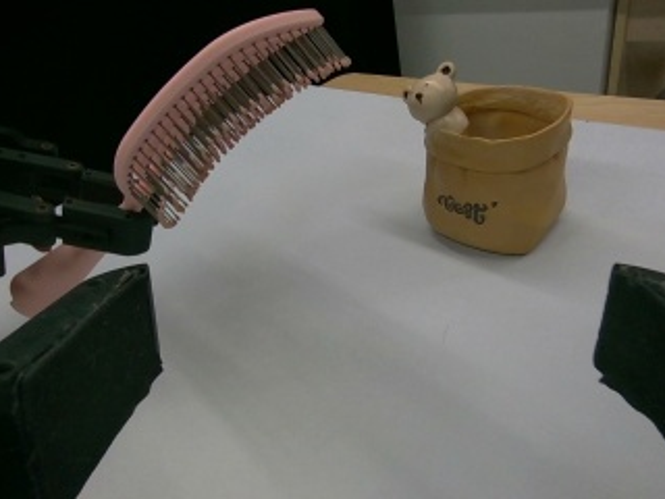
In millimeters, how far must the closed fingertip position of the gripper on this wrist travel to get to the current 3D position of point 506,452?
119

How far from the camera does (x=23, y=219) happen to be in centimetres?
19.8

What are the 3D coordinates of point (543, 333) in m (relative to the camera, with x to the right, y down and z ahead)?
(0.104, 0.041, 0.222)

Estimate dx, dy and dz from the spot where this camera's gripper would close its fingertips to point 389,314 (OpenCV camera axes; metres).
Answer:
(0.023, 0.029, 0.143)

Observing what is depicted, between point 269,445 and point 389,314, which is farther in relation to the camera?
point 389,314

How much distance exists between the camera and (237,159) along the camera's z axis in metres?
0.48

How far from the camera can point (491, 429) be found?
0.626 ft

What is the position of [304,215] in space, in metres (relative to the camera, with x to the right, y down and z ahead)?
(-0.022, -0.027, 0.360)

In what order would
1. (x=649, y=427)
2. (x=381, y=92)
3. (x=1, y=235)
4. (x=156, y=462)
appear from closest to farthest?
(x=649, y=427) → (x=1, y=235) → (x=156, y=462) → (x=381, y=92)

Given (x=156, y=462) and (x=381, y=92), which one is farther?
(x=381, y=92)

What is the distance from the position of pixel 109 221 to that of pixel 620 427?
239 mm

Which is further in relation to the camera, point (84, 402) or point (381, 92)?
point (381, 92)

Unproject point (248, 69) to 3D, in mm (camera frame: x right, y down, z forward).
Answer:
(-35, -76, 190)

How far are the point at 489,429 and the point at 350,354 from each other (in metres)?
0.08

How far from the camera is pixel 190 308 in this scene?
11.92 inches

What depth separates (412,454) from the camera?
0.627 feet

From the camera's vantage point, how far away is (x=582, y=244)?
10.34 inches

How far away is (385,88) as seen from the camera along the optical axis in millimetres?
596

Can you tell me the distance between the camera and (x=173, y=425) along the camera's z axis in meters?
0.23

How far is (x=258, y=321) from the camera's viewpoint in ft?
0.91

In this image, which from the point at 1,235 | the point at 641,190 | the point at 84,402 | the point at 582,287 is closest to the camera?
the point at 84,402

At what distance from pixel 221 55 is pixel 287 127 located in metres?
0.34

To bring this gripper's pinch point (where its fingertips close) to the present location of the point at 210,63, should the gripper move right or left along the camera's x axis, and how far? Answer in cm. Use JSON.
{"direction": "left", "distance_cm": 5.7}

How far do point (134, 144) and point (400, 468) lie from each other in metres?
0.17

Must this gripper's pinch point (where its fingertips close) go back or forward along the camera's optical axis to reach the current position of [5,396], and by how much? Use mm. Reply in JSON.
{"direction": "back", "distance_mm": 57}

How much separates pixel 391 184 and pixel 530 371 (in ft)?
0.64

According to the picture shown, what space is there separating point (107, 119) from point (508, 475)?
1.29 metres
